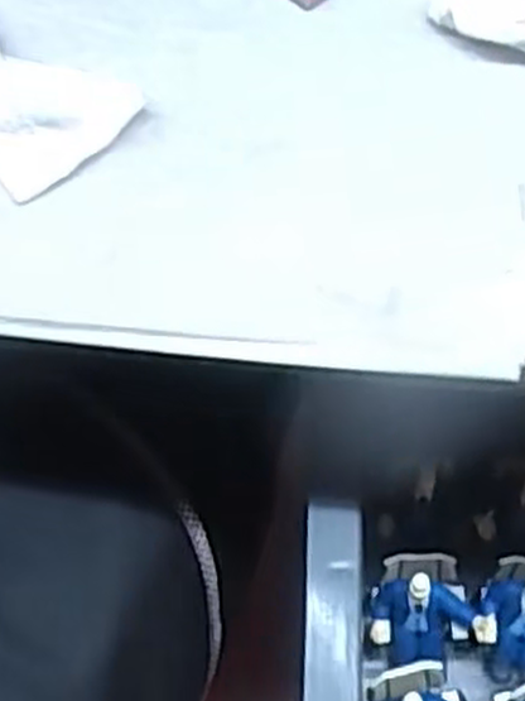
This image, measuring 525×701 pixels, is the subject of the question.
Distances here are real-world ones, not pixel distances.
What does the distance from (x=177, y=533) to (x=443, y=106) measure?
21.3cm

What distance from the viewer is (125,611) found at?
0.397 m

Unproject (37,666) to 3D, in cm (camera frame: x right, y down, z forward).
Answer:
(-8.1, 11.3, 37.3)

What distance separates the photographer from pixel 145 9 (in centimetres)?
33.6

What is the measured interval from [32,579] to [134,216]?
161 millimetres

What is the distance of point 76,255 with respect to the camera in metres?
0.294

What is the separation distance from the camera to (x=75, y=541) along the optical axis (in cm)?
40.2

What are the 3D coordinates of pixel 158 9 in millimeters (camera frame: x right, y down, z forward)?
(-37, -121, 335)

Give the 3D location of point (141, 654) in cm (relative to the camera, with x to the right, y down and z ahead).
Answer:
(-4.6, 11.7, 39.8)

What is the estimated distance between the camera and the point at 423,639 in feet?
1.521

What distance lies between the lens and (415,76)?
0.326 metres

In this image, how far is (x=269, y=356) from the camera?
0.284 metres

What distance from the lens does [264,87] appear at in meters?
0.321

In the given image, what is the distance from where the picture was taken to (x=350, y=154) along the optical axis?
316 mm

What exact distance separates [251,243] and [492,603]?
237 mm
